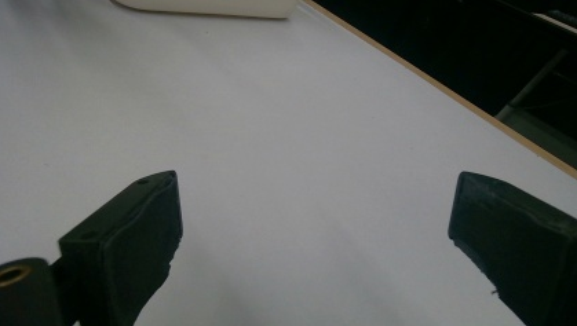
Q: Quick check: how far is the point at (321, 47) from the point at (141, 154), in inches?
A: 11.7 inches.
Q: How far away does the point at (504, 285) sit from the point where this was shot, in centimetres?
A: 7.3 centimetres.
